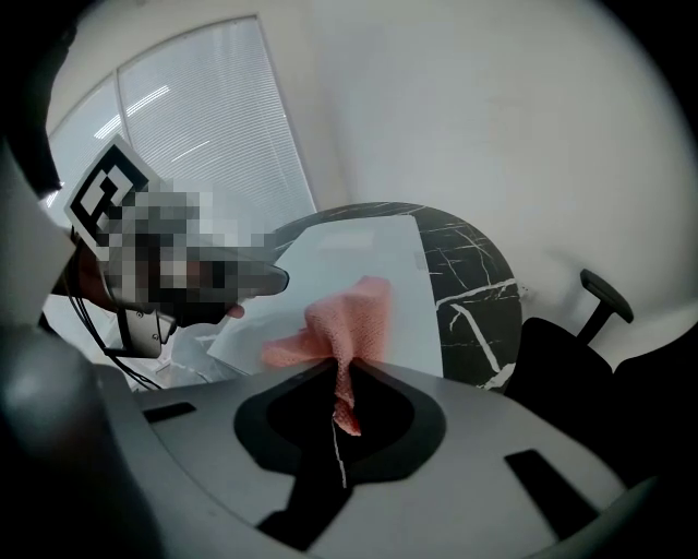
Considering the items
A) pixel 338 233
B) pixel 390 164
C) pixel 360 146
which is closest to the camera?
pixel 338 233

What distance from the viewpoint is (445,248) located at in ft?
0.971

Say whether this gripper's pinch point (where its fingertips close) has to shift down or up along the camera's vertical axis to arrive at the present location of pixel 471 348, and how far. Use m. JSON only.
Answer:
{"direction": "down", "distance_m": 0.026}

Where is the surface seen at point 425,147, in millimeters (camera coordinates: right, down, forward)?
(351, -576, 583)

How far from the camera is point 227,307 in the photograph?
0.146 metres

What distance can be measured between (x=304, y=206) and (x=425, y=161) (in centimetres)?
95.5

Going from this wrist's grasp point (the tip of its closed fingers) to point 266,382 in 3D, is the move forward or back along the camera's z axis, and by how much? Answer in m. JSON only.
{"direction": "back", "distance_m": 0.040}

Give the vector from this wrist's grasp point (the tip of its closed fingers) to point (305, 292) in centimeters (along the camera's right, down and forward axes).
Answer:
(-4.4, -3.4, 9.4)

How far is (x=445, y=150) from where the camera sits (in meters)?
0.517

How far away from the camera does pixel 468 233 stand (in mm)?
318

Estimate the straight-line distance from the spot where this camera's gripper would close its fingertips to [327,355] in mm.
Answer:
11

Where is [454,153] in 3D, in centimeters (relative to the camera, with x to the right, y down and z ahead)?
(42.5, -49.1, 49.5)

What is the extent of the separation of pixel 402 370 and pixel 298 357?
0.263 feet

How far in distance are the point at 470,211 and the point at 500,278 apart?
53.4 cm

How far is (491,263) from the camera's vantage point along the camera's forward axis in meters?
0.232

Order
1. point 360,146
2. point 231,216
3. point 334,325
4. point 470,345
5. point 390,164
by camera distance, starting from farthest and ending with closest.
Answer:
1. point 231,216
2. point 360,146
3. point 390,164
4. point 470,345
5. point 334,325

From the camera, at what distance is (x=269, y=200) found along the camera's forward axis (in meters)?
1.121

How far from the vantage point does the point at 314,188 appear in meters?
1.220

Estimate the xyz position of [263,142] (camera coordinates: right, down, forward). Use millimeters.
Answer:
(-595, -956, 903)

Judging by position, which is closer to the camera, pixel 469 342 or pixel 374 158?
pixel 469 342

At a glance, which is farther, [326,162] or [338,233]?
[326,162]

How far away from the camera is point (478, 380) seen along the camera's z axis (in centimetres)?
12.2

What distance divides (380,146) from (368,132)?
130mm

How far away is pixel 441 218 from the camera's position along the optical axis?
15.62 inches

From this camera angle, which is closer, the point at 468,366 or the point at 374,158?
the point at 468,366

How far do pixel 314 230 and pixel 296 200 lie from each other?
105.5 centimetres

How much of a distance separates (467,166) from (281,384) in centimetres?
80.3
